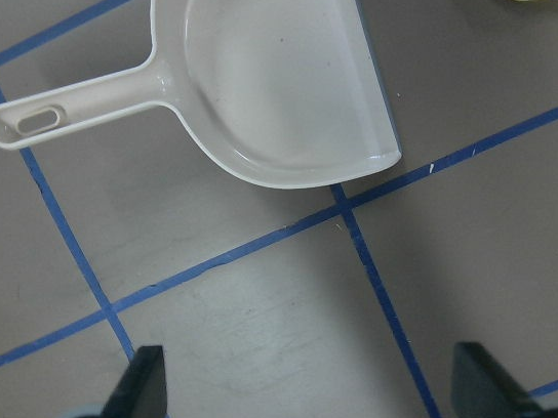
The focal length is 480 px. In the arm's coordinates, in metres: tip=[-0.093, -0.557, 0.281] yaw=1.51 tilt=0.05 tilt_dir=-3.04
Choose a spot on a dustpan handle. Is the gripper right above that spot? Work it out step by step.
Dustpan handle: at (17, 124)
Going straight down, the gripper lands at: (296, 227)
Error right in the picture ≈ -0.200 m
Error up in the picture ≈ 0.090 m
Picture right, in the arm's axes = (cos(yaw), sin(yaw)) = (cos(1.51), sin(1.51)) = (0.061, 0.998)
Picture up, in the arm's axes = (-sin(yaw), cos(yaw)) = (-0.998, 0.061)
Move = error right × picture right + error up × picture up = -0.200 × (0.061, 0.998) + 0.090 × (-0.998, 0.061) = (-0.102, -0.194) m
Goal = tip + move = (-0.093, -0.557) + (-0.102, -0.194) = (-0.195, -0.751) m
Distance to move = √((-0.102)² + (-0.194)²) = 0.219 m
Lined up (within 0.02 m)? 0.219 ≥ 0.02, so no
